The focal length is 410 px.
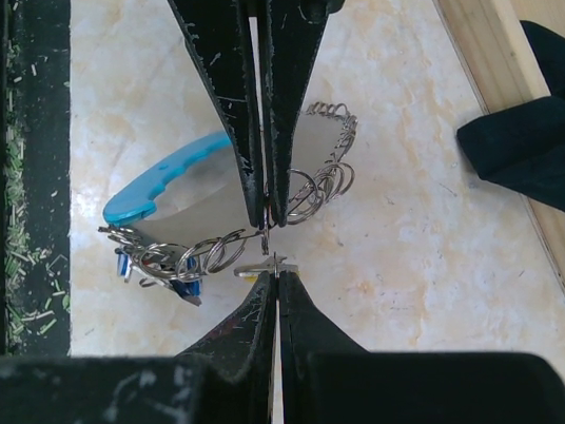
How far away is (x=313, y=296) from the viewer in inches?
12.03

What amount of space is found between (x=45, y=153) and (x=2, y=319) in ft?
0.36

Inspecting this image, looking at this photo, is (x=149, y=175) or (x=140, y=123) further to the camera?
(x=140, y=123)

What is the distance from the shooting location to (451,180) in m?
0.34

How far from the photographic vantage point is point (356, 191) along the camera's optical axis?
319mm

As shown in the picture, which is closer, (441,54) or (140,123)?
(140,123)

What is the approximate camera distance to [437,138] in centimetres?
34.0

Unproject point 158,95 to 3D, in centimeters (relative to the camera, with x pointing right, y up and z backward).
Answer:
(-8.4, 7.9, -28.5)

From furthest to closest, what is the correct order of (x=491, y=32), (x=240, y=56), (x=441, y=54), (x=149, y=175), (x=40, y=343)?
(x=441, y=54)
(x=491, y=32)
(x=40, y=343)
(x=149, y=175)
(x=240, y=56)

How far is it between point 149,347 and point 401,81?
0.905 feet

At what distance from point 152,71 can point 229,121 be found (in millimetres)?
191

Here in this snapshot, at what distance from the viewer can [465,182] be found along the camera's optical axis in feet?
1.13

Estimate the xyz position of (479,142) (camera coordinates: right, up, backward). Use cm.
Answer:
(15.5, 5.4, -32.1)

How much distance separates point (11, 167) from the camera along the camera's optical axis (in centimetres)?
27.3

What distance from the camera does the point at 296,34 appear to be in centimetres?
10.5

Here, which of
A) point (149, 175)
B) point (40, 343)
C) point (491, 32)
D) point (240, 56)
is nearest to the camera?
point (240, 56)

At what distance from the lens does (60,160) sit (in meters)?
0.28

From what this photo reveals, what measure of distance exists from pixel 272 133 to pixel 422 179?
9.40 inches

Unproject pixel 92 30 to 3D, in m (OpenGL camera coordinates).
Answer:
(-0.125, 0.120, -0.276)

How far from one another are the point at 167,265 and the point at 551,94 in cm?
32.4

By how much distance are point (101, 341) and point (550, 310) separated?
37.2 centimetres

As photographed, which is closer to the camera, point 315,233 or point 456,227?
point 315,233

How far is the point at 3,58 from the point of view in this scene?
0.27 m
